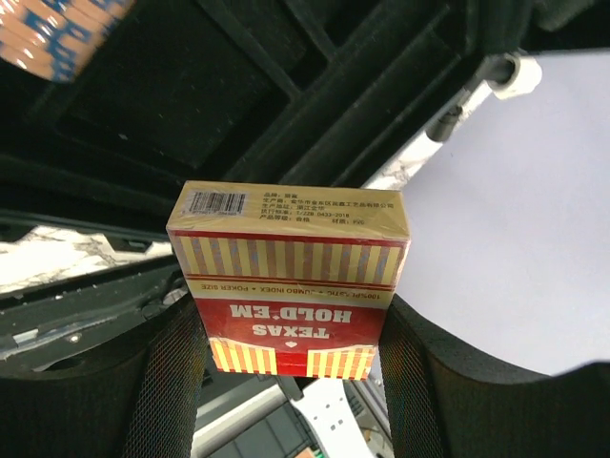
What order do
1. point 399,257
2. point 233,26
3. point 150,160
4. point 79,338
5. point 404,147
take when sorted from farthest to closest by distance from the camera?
1. point 79,338
2. point 404,147
3. point 150,160
4. point 233,26
5. point 399,257

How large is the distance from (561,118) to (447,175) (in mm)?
155

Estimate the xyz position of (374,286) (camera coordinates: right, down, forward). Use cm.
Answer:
(1.9, 1.5, 10.7)

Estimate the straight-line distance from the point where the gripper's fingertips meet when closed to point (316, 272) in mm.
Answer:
48

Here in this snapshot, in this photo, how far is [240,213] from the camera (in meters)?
0.096

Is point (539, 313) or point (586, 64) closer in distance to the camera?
point (586, 64)

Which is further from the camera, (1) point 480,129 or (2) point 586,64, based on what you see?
(1) point 480,129

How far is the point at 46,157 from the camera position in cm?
12.4

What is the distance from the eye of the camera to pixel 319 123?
0.244m

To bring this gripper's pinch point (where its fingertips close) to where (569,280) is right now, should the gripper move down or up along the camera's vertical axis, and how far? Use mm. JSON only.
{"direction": "down", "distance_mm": 40}

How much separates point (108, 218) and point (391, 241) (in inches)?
4.47

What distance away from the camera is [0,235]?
0.405 ft

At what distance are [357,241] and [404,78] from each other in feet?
0.693

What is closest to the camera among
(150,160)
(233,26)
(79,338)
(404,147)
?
(233,26)

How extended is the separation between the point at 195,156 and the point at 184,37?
0.068 m

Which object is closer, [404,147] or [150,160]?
[150,160]

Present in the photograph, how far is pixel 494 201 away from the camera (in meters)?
0.513

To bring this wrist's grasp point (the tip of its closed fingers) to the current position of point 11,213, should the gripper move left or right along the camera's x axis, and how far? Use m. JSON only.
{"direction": "left", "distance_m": 0.085}

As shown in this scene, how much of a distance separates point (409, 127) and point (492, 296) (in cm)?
36.8

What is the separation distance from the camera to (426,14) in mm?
223

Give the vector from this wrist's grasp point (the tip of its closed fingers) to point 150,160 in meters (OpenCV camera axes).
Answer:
(-0.067, -0.053, 0.025)

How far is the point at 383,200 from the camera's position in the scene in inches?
3.95

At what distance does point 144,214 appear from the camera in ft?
0.541

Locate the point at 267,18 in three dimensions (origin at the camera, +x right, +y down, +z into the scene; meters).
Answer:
(-0.018, -0.097, 0.167)

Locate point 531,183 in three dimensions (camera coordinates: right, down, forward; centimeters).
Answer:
(28.7, -6.4, 47.7)

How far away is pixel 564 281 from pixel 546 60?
273mm

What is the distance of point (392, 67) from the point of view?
0.761ft
